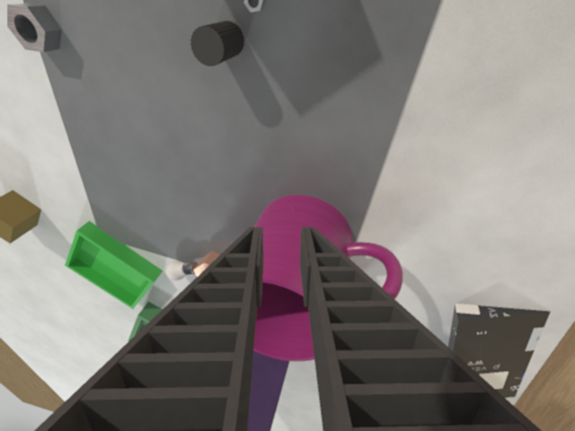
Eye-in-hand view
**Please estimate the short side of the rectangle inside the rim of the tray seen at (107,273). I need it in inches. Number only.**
2.7

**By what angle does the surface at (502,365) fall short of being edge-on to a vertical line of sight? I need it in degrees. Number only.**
75

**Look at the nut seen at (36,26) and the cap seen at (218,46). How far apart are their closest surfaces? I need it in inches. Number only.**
4.4

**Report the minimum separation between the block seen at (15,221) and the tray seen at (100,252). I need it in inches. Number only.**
2.0

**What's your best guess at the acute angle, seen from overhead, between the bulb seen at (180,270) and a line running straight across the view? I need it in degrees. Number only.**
25

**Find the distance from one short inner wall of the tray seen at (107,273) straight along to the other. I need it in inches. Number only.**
3.3

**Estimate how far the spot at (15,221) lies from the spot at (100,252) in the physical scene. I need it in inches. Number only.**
3.2

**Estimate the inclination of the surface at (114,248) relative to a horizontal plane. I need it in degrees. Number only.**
89

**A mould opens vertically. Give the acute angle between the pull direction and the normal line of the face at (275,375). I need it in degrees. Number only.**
90

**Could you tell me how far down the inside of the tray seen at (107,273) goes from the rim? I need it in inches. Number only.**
0.5

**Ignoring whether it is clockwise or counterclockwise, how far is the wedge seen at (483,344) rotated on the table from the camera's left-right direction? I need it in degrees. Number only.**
79

